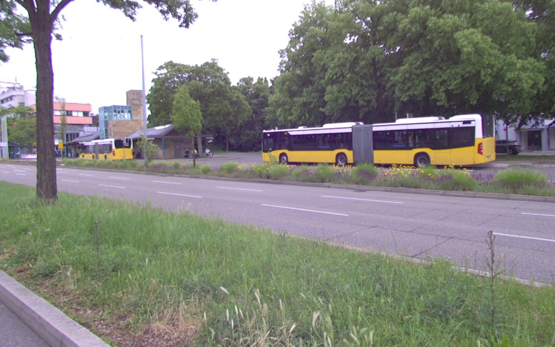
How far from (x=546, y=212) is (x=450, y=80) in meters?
16.5

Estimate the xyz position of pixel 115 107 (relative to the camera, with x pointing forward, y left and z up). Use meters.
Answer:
(65.89, 27.71, 10.96)

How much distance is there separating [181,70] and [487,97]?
113ft

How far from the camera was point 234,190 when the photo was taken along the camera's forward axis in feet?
52.7

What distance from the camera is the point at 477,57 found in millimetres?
21392

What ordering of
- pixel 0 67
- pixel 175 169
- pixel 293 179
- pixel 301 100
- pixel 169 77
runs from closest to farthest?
1. pixel 0 67
2. pixel 293 179
3. pixel 175 169
4. pixel 301 100
5. pixel 169 77

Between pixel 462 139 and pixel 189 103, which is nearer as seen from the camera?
pixel 462 139

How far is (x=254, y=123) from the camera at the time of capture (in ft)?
237

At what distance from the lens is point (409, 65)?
84.2ft

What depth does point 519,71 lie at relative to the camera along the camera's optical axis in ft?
69.9

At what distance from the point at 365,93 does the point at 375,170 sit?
1467cm

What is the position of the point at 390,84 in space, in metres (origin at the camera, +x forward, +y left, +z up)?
(28.63, -8.43, 6.44)

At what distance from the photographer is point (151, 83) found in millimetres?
48580

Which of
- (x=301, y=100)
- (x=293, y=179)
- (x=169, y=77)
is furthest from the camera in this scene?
(x=169, y=77)

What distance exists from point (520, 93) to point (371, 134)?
9.18m

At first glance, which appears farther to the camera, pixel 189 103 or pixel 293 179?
pixel 189 103

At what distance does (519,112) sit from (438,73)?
19.6ft

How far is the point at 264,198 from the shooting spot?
43.2 feet

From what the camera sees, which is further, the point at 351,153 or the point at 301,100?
the point at 301,100

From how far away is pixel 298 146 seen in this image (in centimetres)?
3284

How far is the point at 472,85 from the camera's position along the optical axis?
2340 cm

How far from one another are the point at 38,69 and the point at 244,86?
210 feet

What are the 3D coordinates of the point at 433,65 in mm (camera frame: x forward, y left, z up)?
(24928, -10193, 6879)
